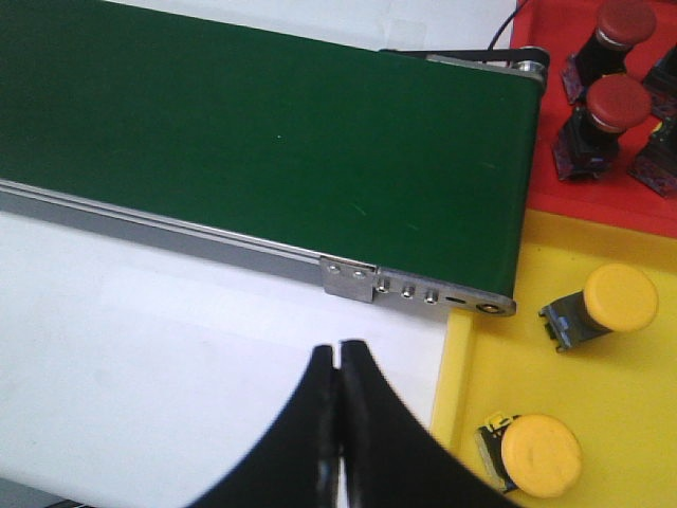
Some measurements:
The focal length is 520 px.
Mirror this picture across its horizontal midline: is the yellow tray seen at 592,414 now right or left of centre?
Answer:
Right.
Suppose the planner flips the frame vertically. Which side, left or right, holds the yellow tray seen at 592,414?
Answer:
Right.
